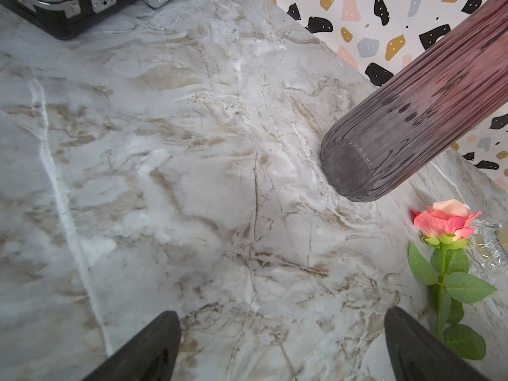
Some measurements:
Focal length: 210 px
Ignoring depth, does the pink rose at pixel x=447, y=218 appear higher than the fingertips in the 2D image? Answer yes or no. Yes
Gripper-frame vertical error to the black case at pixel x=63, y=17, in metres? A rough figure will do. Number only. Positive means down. -0.13
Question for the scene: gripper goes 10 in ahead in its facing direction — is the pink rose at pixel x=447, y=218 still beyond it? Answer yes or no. No
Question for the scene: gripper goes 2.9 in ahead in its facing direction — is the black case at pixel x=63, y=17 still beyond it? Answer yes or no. Yes
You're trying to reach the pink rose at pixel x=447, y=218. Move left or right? right
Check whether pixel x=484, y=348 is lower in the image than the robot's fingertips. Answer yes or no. Yes
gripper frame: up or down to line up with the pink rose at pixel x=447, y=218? down
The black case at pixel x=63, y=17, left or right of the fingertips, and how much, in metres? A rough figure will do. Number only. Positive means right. -0.17
